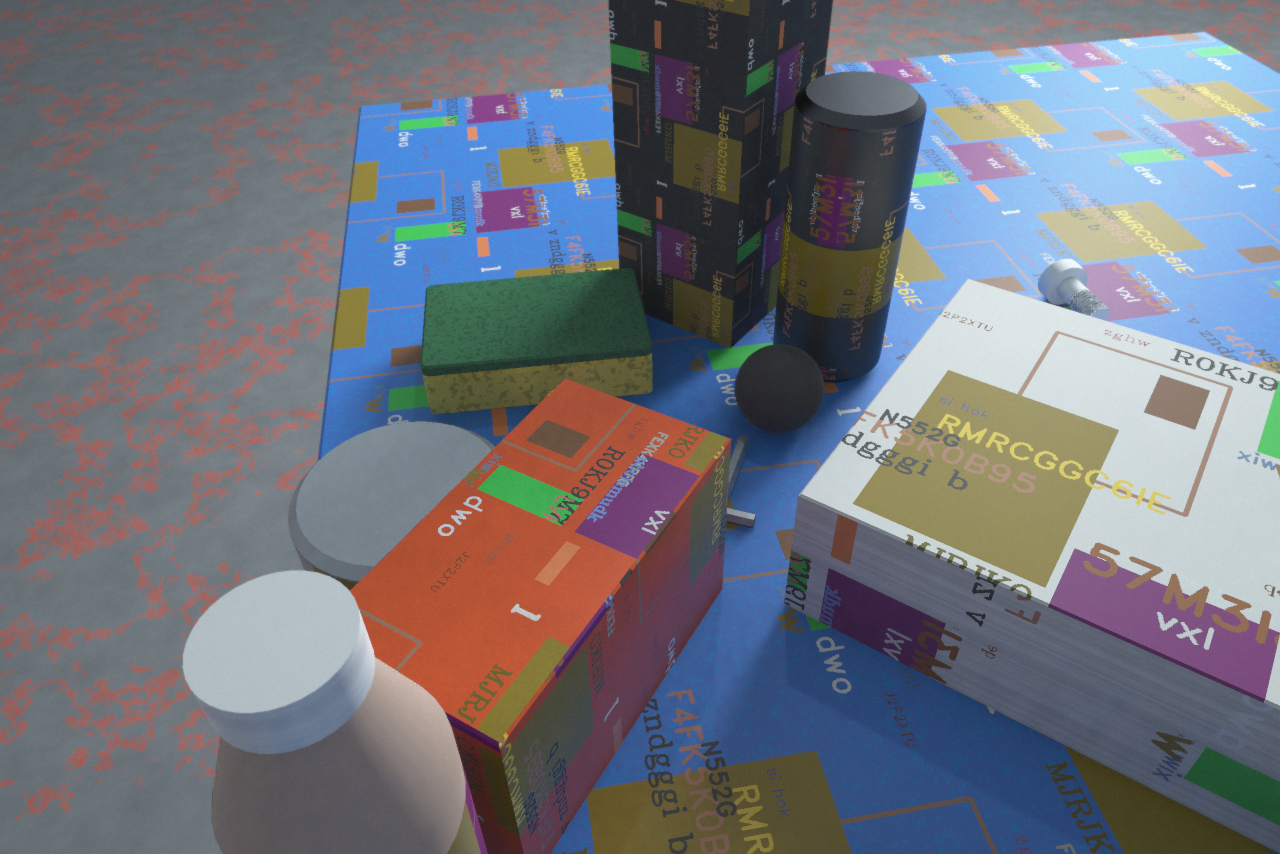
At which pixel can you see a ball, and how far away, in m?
[779,388], 0.404 m

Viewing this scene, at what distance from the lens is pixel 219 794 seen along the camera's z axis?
18.1 cm

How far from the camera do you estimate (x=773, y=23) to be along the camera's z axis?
0.39 meters

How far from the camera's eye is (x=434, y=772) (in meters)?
0.19

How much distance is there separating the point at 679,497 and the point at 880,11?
2.96 m

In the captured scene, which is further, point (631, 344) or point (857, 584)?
point (631, 344)

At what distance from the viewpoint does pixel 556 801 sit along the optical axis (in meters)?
0.28

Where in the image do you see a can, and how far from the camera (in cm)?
(846, 216), 39.4 cm

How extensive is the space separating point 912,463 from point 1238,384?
137 mm

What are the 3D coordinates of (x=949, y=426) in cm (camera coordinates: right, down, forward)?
(11.2, 0.0, 34.3)

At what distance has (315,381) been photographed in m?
1.57

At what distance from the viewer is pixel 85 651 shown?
1.18 meters

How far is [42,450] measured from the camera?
1.46 m

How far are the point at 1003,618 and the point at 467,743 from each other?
0.17 metres

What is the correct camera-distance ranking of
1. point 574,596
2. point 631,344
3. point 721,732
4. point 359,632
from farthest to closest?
point 631,344 → point 721,732 → point 574,596 → point 359,632

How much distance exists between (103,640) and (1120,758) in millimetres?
1228

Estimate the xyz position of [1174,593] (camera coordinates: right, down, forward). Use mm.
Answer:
(161, 50, 285)

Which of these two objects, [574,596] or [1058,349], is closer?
[574,596]

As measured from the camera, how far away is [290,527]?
0.35 m
